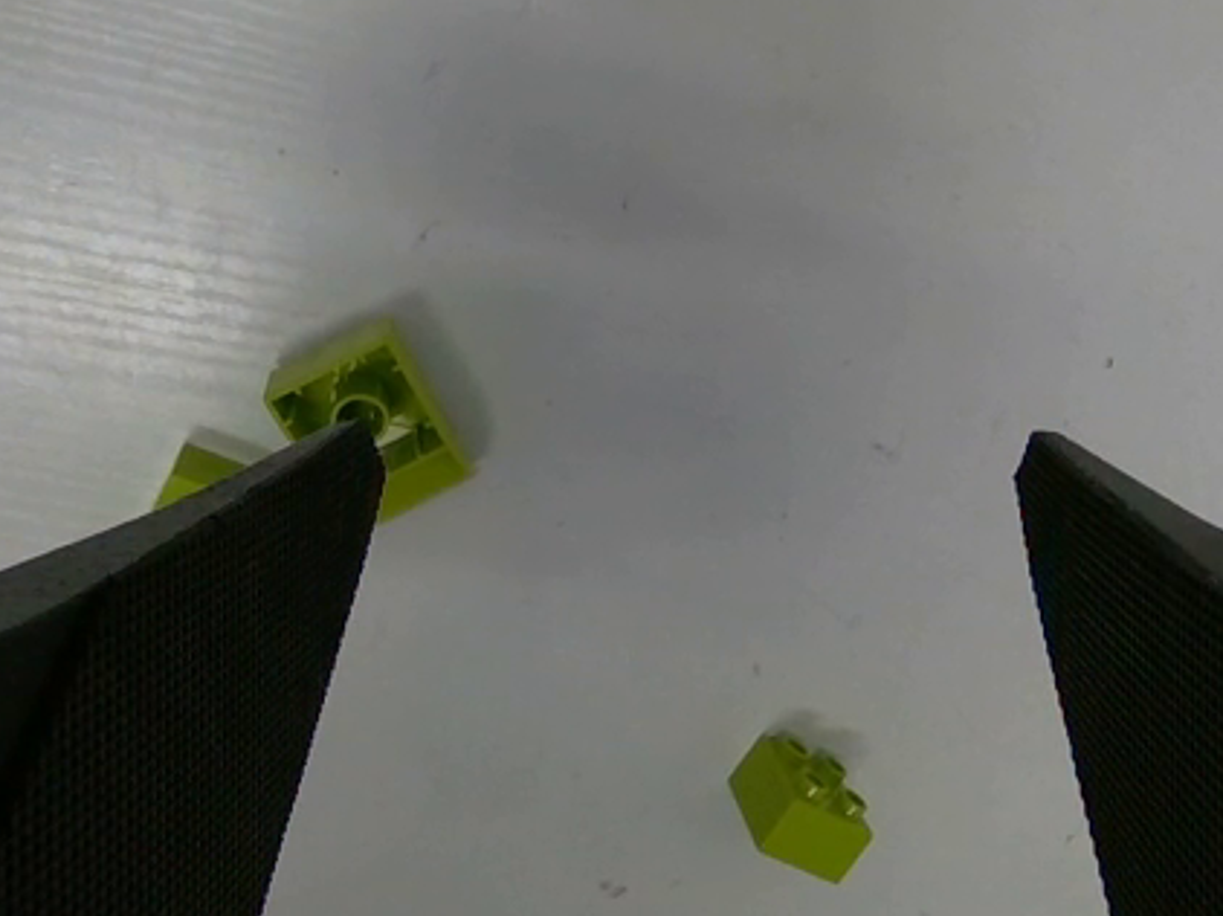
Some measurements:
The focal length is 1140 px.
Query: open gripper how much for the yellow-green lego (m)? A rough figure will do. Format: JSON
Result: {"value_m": 0.04}
